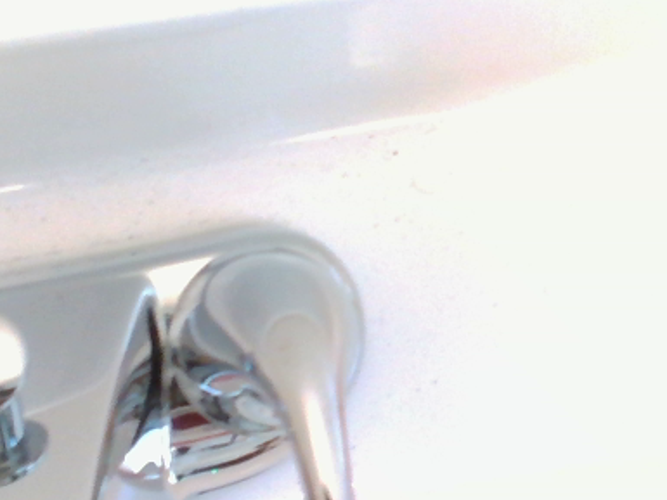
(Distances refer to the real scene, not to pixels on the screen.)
<question>Can you estimate how far the point at column 518, row 369 is from the point at column 499, row 213? No need to be exact. Use a full sentence.</question>
<answer>distance from the point at column 499, row 213 to the point at column 518, row 369 is roughly 38 millimetres</answer>
<question>Estimate the camera's range to the point at column 156, row 158. No need to be exact. Use a full sentence.</question>
<answer>From the viewpoint of this photo, the point at column 156, row 158 is 238 millimetres away.</answer>
<question>Need depth of the point at column 449, row 369 from the camera. No need to be exact. Use a full sentence.</question>
<answer>The depth at the point at column 449, row 369 is 252 millimetres.</answer>
<question>depth from camera for the point at column 499, row 213
No need to be exact. Use a full sentence.</question>
<answer>Seen from the camera, the point at column 499, row 213 lies at a depth of 254 millimetres.</answer>
<question>Depth estimate for the point at column 518, row 369, please. No need to be exact. Use a full sentence.</question>
<answer>The camera sees the point at column 518, row 369 at a depth of 255 millimetres.</answer>
